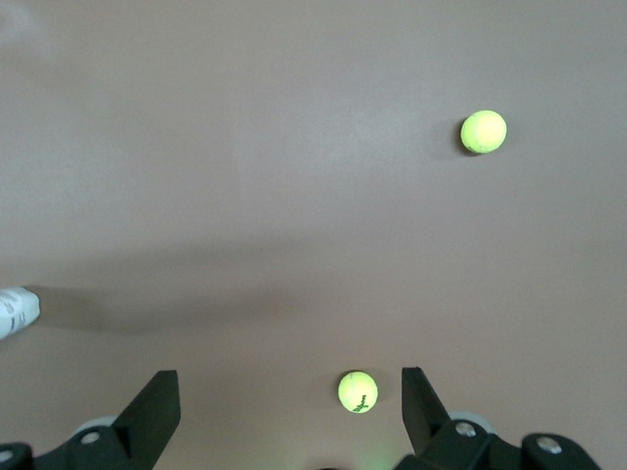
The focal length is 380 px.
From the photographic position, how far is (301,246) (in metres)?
0.655

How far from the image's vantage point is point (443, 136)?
2.054 ft

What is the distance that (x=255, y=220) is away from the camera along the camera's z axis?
25.51 inches

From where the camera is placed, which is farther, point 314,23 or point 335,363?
point 335,363

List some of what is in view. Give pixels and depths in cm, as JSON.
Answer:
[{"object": "tennis ball", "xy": [358, 393], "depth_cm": 63.7}]

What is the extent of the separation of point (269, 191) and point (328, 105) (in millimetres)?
171

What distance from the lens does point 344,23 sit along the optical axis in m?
0.598

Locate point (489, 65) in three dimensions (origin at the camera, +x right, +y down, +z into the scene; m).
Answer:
(0.280, -0.278, 0.608)

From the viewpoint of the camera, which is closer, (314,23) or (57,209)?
(314,23)

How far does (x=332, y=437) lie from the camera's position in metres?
0.713

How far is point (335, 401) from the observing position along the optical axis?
2.300 feet

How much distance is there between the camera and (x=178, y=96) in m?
0.615

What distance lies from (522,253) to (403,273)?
211 mm

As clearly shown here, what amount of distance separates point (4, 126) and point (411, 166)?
0.679 m

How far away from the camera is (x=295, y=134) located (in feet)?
2.051

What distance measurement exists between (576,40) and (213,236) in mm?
674

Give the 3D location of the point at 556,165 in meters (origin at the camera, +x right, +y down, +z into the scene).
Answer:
(0.406, -0.119, 0.634)
